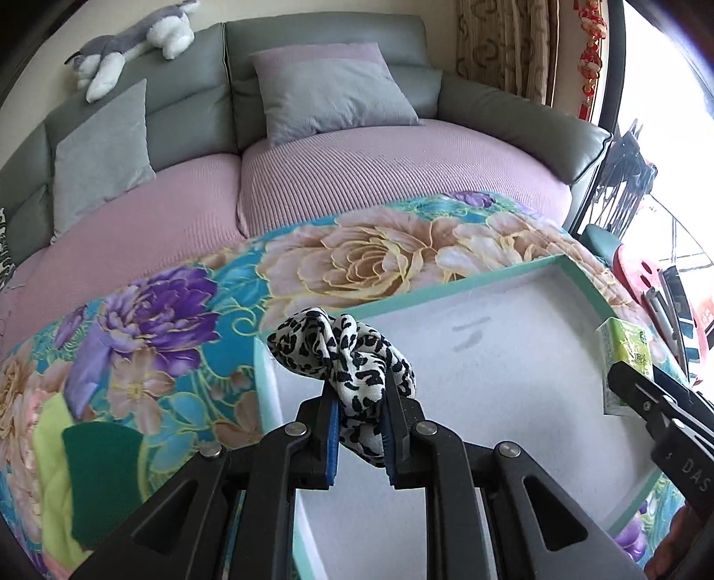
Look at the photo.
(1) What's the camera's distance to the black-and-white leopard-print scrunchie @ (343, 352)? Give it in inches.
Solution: ~3.9 inches.
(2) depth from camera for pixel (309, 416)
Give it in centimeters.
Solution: ~8.7 centimeters.
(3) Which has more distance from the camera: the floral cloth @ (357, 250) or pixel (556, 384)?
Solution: The floral cloth @ (357, 250).
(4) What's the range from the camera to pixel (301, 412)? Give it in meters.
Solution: ~0.090 meters.
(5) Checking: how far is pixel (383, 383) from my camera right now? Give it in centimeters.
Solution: ~9.8 centimeters.
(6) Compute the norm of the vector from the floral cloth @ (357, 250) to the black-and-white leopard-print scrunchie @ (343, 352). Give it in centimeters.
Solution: ~18.9 centimeters.
